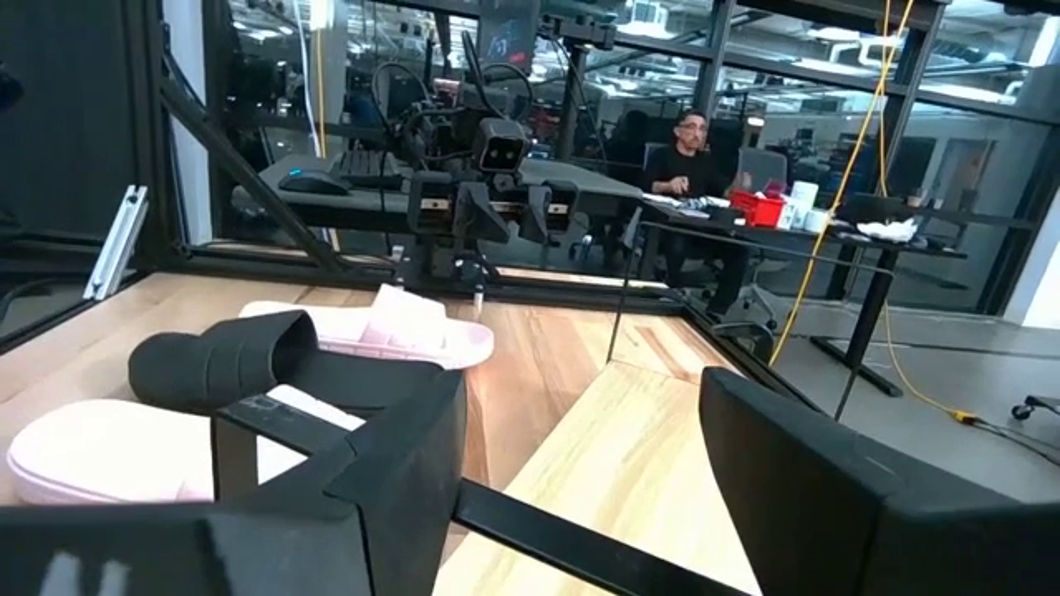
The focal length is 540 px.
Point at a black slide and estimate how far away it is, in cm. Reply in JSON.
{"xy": [196, 373], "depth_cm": 39.5}
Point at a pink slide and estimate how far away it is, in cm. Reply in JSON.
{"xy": [399, 330], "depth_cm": 51.1}
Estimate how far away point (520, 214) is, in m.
0.594
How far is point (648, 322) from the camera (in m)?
0.781
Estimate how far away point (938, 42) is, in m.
4.130
